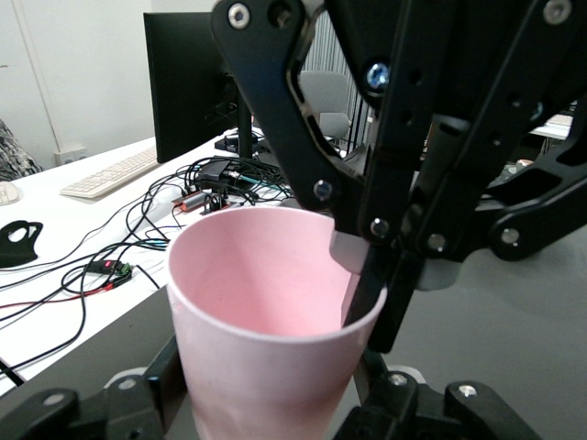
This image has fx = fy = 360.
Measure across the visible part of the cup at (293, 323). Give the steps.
Real span ≈ 5.8 cm
Edge pixels: (173, 323), (374, 323)
Span in the image = 374 - 173 = 201 px
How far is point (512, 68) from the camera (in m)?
0.084
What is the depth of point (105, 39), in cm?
209.9
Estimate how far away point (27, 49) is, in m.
1.801
